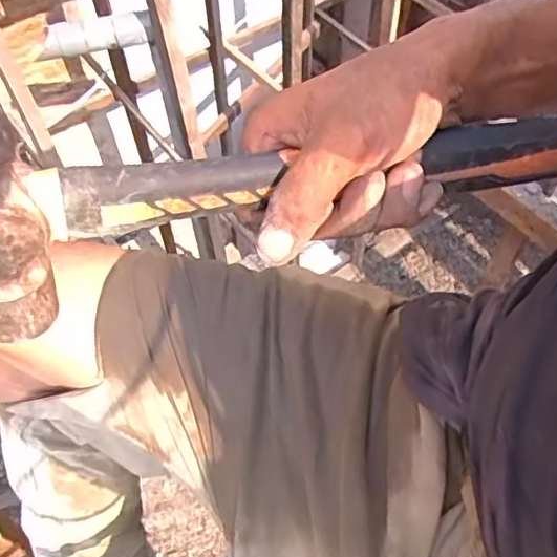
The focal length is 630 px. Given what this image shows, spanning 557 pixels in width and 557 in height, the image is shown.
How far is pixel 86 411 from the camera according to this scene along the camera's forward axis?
47.6cm

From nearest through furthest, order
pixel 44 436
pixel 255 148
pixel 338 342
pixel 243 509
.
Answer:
pixel 255 148 → pixel 243 509 → pixel 338 342 → pixel 44 436

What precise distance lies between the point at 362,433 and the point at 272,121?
0.673ft

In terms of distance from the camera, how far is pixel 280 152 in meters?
0.289

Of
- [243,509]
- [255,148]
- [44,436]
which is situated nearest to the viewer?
[255,148]

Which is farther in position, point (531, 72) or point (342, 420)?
point (342, 420)

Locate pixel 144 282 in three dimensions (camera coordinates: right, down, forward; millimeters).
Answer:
(-94, 3, 444)

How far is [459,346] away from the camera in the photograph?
0.376 m

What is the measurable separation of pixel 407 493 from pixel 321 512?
54 millimetres

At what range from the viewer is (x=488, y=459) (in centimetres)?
29.5

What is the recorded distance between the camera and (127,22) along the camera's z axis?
2104 millimetres

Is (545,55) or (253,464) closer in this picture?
(545,55)

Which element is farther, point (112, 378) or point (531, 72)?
point (112, 378)

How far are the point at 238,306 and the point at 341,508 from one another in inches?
5.95

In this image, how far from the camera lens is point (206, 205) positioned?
28.3cm

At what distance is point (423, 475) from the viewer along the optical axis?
1.146ft

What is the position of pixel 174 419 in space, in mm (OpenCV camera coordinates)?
(-69, 93, 428)

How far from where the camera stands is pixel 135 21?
2.101m

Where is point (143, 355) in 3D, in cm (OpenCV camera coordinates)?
(-9.2, 5.2, 43.7)

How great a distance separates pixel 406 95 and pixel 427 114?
0.013 metres

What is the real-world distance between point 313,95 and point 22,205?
13.5 cm

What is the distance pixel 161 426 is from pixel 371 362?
149mm

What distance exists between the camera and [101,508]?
589mm
